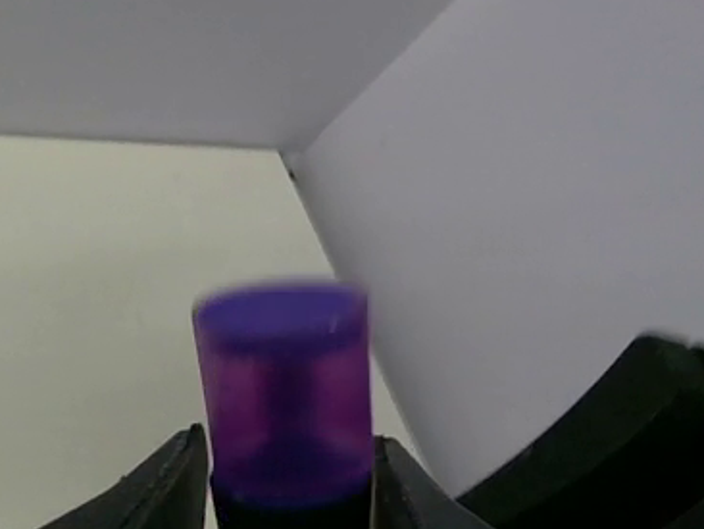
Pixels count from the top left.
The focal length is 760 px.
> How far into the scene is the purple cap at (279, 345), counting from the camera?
~4.1 in
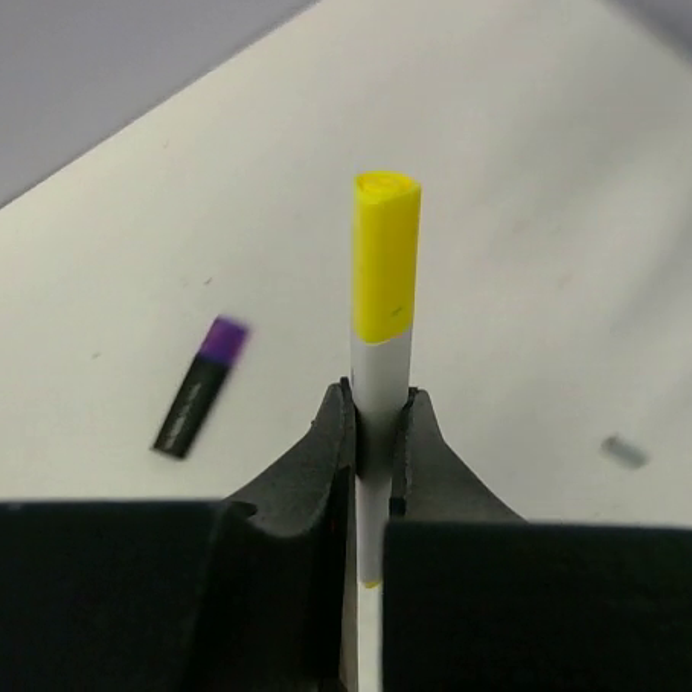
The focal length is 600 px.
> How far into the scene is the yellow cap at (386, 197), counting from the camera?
~3.6 in
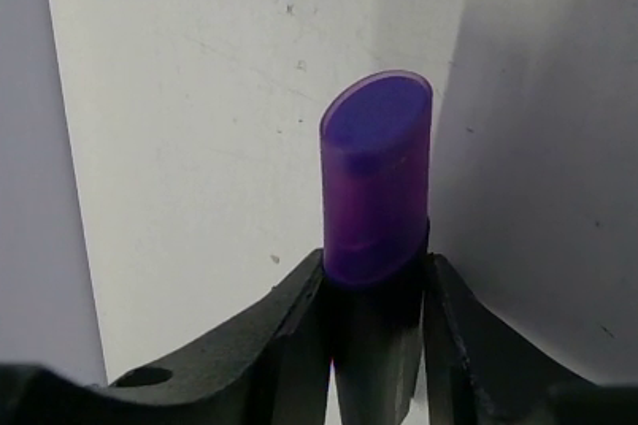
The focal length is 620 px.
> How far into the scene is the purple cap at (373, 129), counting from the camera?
~4.0 in
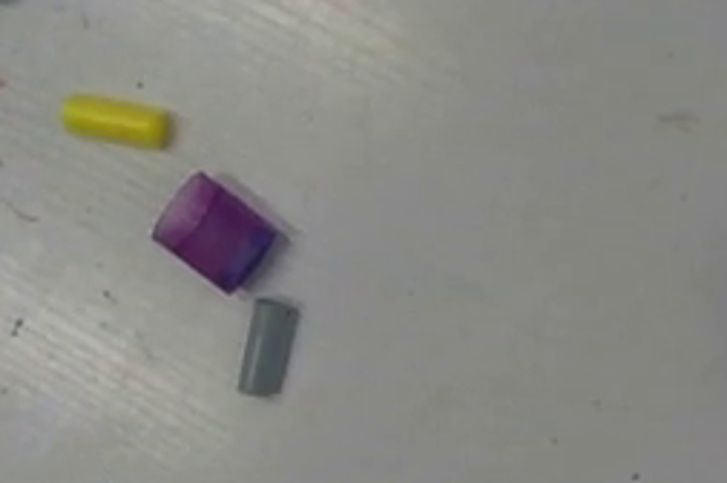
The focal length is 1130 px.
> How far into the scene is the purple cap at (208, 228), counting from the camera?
~13.8 in
